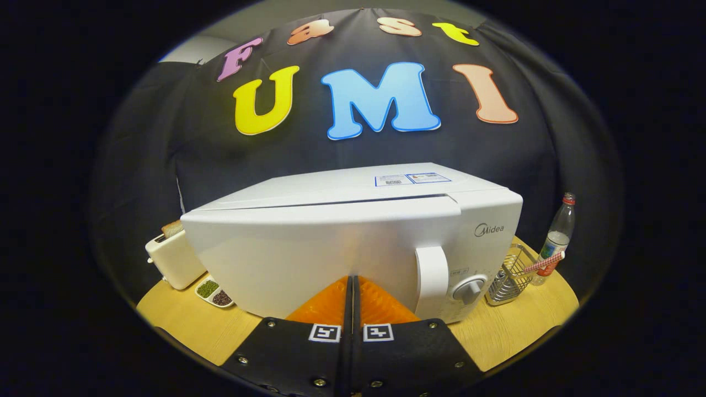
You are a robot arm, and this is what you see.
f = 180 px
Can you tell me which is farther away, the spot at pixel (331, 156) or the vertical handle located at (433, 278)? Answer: the spot at pixel (331, 156)
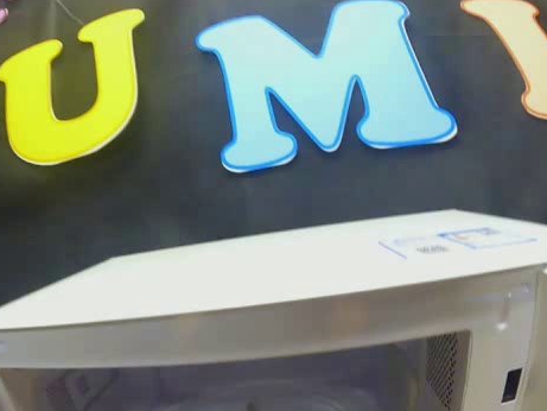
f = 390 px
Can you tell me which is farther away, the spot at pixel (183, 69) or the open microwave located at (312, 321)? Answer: the spot at pixel (183, 69)
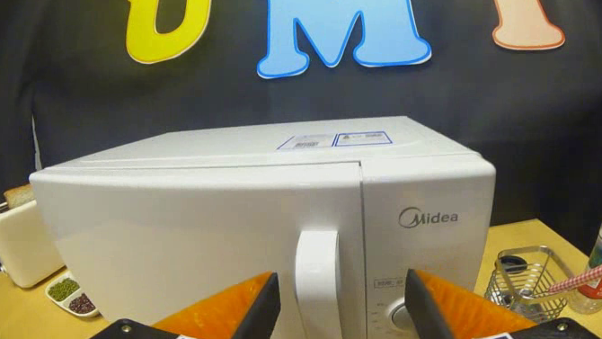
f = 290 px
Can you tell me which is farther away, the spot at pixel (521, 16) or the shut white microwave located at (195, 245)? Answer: the spot at pixel (521, 16)
